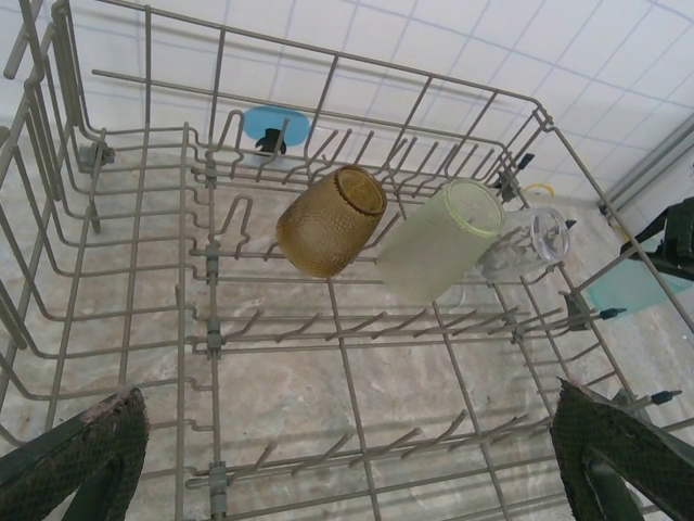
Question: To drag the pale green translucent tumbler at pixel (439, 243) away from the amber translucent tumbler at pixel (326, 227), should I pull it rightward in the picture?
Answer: Yes.

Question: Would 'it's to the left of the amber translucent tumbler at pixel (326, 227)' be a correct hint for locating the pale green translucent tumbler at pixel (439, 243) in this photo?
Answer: No.

